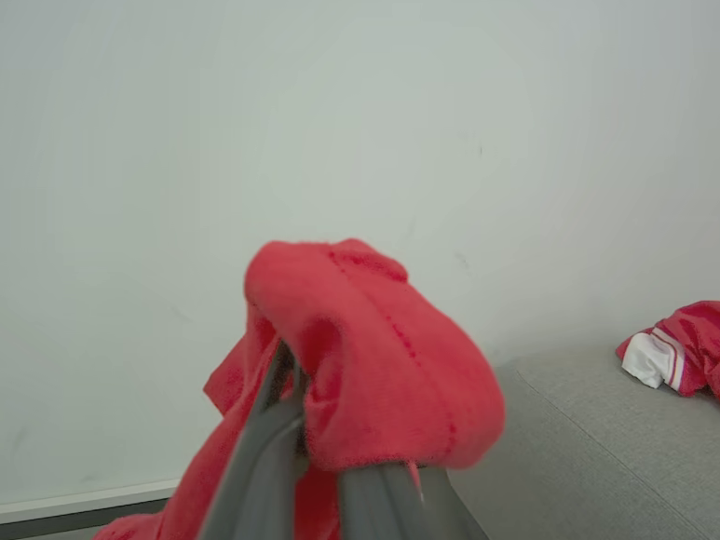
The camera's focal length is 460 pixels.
So which is further, point 24,529 or point 713,493? Answer: Point 24,529.
When you look at this picture and think about how far things are from the camera, which would you say is nearer, point 57,254 or point 554,69? Answer: Point 57,254.
In terms of distance from the camera, does point 514,322 exceed point 306,162? Answer: Yes.
Could you tell me how far apart point 514,322 and point 539,40 really are? Roughly is fine. Answer: 17 inches.
Estimate the camera's range to point 539,40. Roughly is fine. Answer: 26 inches.
